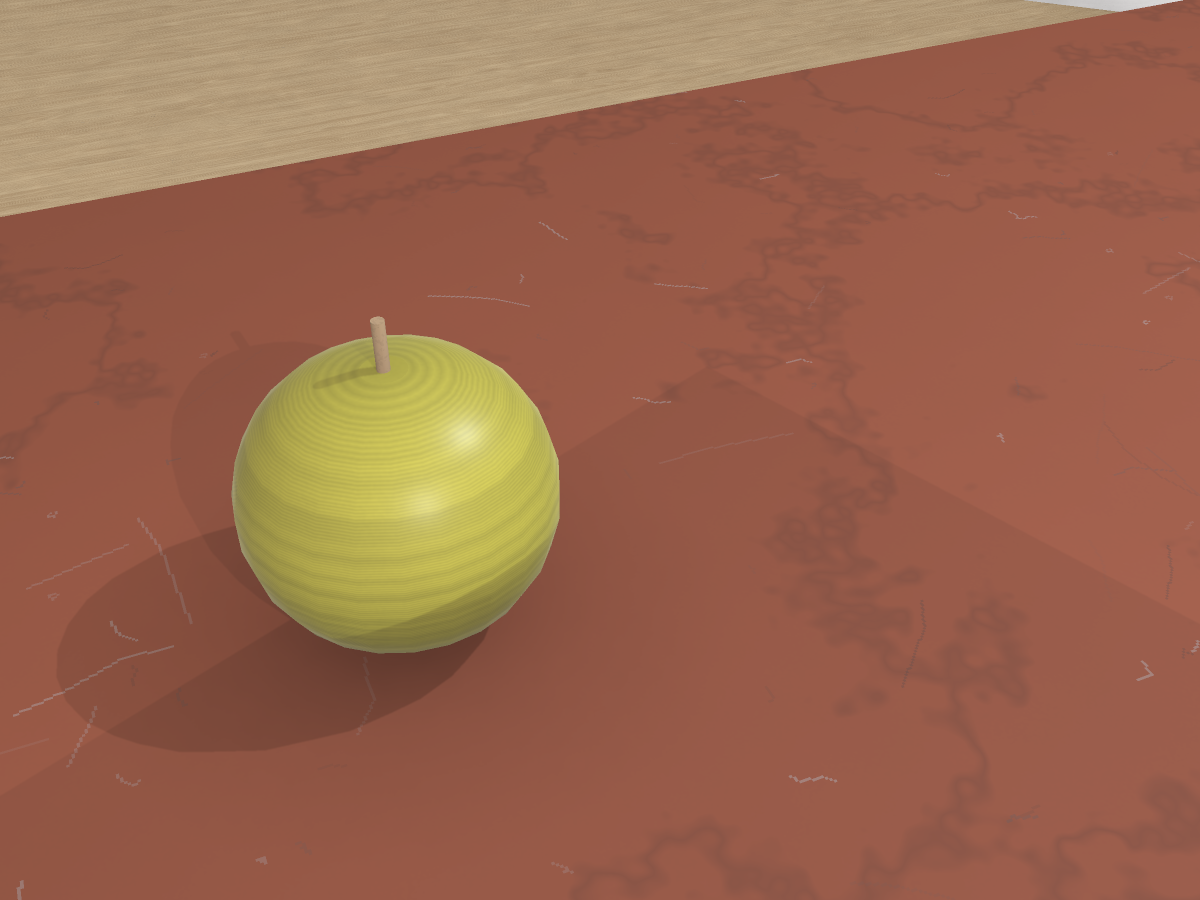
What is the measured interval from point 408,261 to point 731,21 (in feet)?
8.90

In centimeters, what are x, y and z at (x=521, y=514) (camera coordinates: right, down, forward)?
(-1.4, 1.1, 23.7)

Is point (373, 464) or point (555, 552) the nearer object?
point (373, 464)

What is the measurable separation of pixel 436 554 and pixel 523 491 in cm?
2.0

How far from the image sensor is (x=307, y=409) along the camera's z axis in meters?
0.23

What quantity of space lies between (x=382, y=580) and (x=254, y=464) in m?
0.03

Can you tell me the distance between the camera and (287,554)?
23.1 cm

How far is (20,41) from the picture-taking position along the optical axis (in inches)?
112.94

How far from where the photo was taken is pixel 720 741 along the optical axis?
0.24m

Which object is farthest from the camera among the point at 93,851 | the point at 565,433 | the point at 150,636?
the point at 565,433

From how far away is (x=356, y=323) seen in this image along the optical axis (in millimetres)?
355

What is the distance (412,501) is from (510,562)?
0.02 meters

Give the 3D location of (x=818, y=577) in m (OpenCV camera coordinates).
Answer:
(0.045, 0.026, 0.277)

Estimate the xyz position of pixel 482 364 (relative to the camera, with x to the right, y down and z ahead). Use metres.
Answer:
(-0.022, -0.016, 0.248)

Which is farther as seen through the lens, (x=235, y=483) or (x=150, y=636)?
(x=150, y=636)

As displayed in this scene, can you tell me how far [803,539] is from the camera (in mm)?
286

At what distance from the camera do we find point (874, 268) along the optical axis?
1.231 ft

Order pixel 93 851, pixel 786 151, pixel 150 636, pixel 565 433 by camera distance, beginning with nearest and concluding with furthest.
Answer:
pixel 93 851
pixel 150 636
pixel 565 433
pixel 786 151

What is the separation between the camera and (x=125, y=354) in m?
0.34

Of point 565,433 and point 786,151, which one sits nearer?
point 565,433

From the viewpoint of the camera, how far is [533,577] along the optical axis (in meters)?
0.25

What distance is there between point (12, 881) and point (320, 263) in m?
0.20
